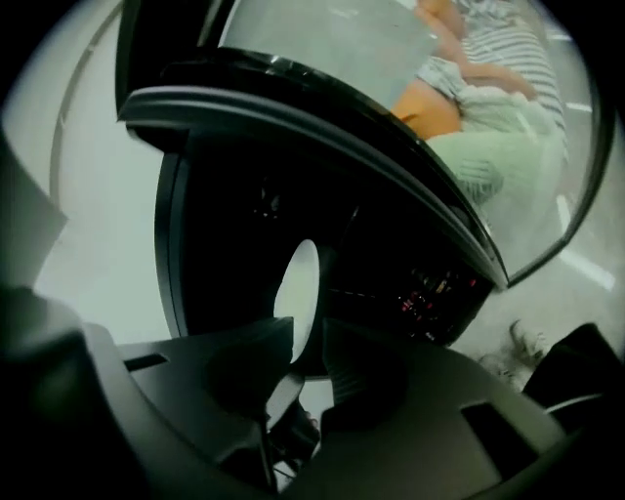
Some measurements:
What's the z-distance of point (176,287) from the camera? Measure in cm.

12.3

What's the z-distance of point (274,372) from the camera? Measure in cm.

7.2

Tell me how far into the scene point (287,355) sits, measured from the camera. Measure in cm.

8.9

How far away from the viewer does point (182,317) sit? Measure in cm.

13.8

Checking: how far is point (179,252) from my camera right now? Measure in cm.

11.2

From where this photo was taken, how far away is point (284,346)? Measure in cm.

8.7

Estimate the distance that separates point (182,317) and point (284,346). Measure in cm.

15.3

